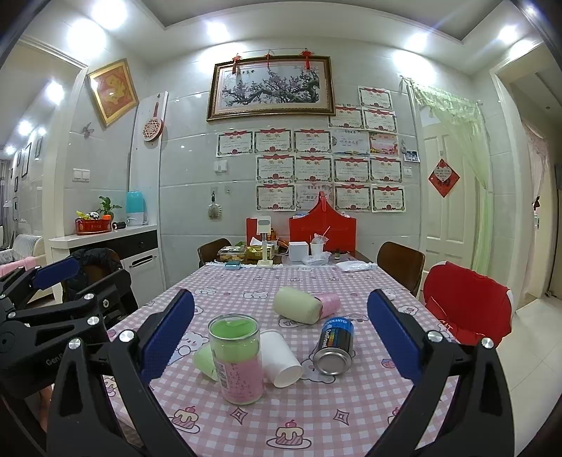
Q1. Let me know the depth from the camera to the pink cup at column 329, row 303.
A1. From the lens, the pink cup at column 329, row 303 is about 0.509 meters away.

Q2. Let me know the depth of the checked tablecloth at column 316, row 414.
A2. From the lens, the checked tablecloth at column 316, row 414 is about 0.219 meters away.

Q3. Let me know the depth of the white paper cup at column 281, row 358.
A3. From the lens, the white paper cup at column 281, row 358 is about 0.293 meters away.

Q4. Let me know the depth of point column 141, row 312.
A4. From the lens, point column 141, row 312 is about 0.487 meters away.

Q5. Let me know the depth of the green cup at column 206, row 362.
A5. From the lens, the green cup at column 206, row 362 is about 0.282 meters away.

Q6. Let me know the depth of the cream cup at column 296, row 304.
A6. From the lens, the cream cup at column 296, row 304 is about 0.485 meters away.

